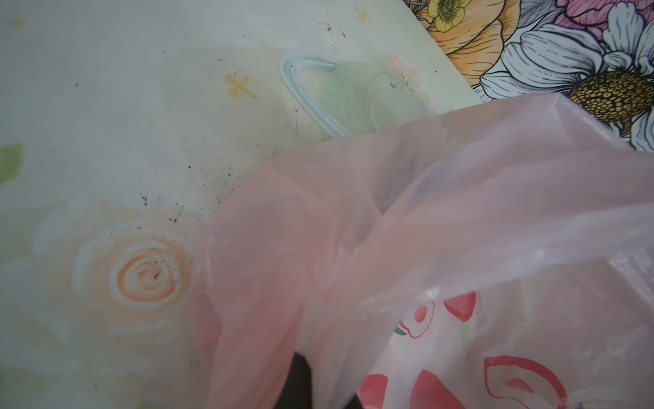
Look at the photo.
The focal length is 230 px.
which farther the spot at (81, 268) or the spot at (101, 72) = The spot at (101, 72).
the spot at (131, 185) z-depth = 12.4 cm.
Distance (the spot at (263, 168), the spot at (388, 43)) = 26.2 cm.
the spot at (100, 364) distance from the spot at (81, 268) = 4.1 cm.
depth reading for the spot at (263, 168) = 16.4 cm.
farther target (the spot at (388, 43), the spot at (543, 62)) = The spot at (543, 62).
the spot at (100, 364) observed depth = 10.2 cm.
d(the spot at (101, 72), the spot at (543, 62)) = 53.8 cm.
